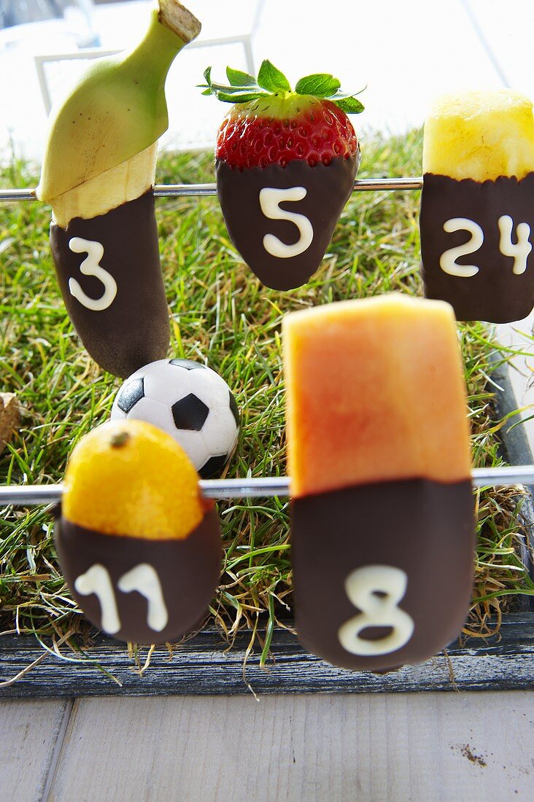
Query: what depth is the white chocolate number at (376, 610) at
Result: 0.22 m
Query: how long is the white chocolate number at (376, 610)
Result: 0.02 m
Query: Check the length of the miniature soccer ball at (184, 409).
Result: 0.04 m
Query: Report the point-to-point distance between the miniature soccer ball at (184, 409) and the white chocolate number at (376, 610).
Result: 0.11 m
